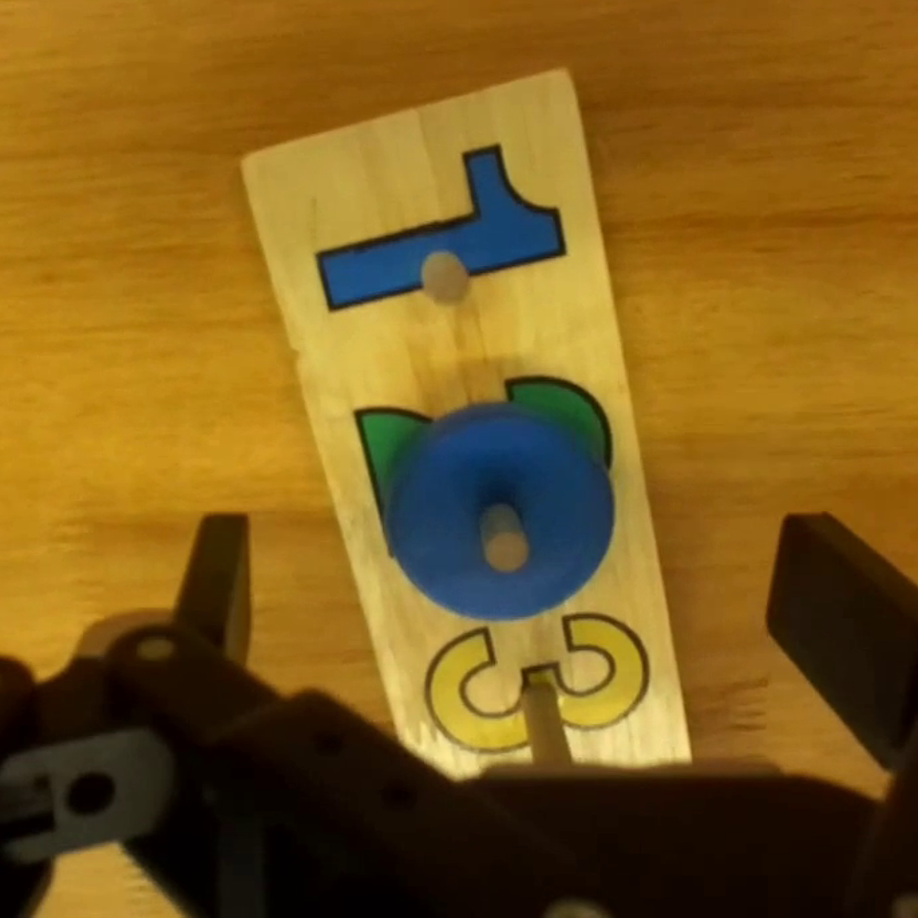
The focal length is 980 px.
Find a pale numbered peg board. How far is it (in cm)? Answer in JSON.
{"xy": [455, 177], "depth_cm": 16.4}
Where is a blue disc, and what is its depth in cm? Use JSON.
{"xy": [491, 458], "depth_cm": 16.9}
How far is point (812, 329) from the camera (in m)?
0.18
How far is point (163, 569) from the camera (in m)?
0.20
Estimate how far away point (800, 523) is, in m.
0.15
